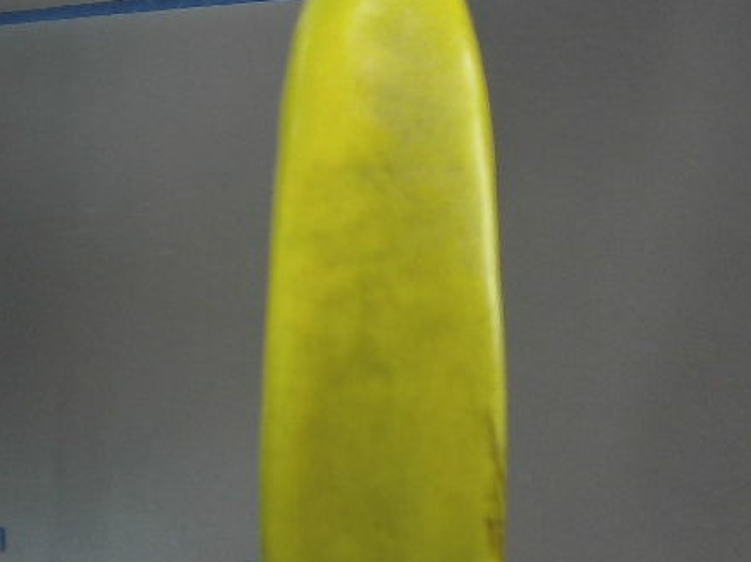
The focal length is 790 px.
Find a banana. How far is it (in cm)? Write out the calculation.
Location: (382, 485)
Edge pixels: (272, 256), (497, 256)
Span in the image = 497 - 272 = 225 px
Real span ≈ 3.3 cm
Distance from the camera = focal length * real span / span in the image = 790 * 3.3 / 225 = 11.6 cm
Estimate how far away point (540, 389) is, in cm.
38.9
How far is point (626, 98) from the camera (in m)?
0.375
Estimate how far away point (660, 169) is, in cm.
36.5
